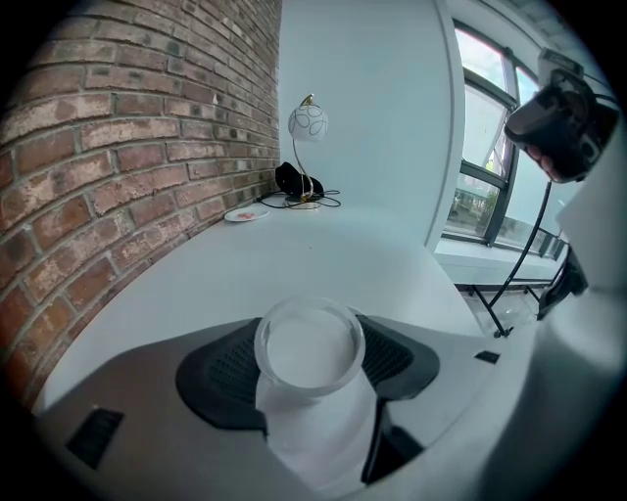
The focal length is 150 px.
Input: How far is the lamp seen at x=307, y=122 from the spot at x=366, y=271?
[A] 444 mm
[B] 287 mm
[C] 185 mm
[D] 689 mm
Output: [A]
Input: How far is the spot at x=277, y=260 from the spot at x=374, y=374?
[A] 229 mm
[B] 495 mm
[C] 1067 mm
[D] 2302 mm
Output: [A]
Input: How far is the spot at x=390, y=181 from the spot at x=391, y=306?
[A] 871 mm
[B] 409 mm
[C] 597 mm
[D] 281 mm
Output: [A]
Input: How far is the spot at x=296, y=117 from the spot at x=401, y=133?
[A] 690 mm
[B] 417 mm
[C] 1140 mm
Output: [A]
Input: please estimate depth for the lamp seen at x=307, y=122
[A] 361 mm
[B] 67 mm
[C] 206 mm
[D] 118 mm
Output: [A]
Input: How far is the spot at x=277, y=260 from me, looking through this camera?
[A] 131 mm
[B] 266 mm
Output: [B]
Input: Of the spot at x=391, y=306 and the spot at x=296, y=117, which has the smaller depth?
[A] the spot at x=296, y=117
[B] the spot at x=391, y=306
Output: [B]
